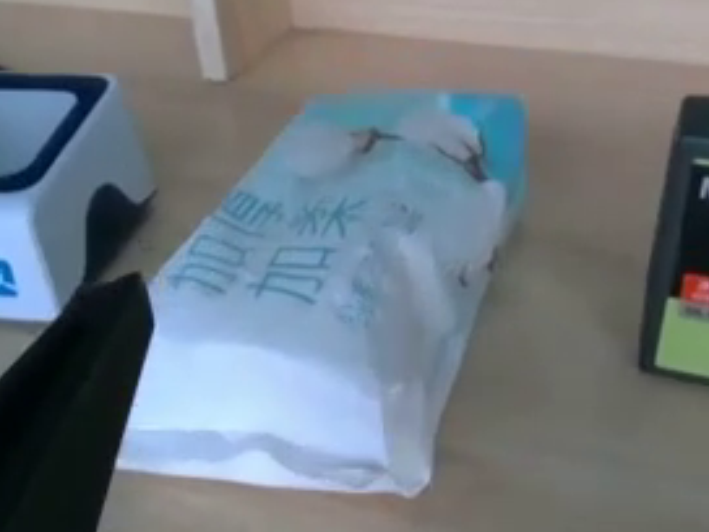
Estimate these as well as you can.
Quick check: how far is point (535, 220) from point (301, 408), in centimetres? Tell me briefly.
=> Best guess: 21.0 cm.
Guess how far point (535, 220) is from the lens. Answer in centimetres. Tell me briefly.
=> Roughly 42.0 cm.
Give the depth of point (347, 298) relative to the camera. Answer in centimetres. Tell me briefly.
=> Close to 26.0 cm.
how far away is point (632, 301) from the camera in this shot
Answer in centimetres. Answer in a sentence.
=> That's 36.0 cm.
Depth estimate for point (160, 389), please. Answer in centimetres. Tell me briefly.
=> About 26.1 cm.
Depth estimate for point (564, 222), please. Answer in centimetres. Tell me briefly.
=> Somewhere near 41.6 cm.
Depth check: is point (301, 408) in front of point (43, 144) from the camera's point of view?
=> Yep
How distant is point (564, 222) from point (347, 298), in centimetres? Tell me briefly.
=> Somewhere around 19.0 cm.
